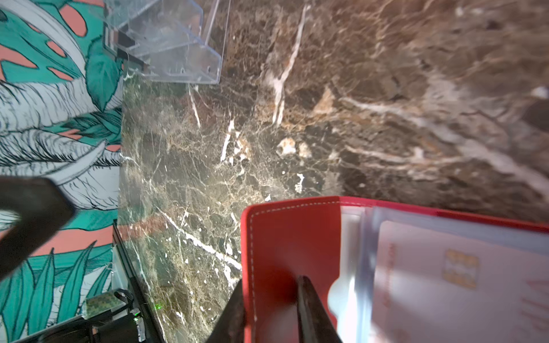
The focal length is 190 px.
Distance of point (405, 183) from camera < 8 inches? yes
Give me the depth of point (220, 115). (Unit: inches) Its depth is about 7.4 inches.
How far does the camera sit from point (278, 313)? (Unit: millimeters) Depth: 81 millimeters.
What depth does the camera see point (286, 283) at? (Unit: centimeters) It's about 8.5 centimeters away.
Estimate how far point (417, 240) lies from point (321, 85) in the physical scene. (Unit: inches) Roughly 3.6 inches.
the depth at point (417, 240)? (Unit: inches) Approximately 3.3 inches.
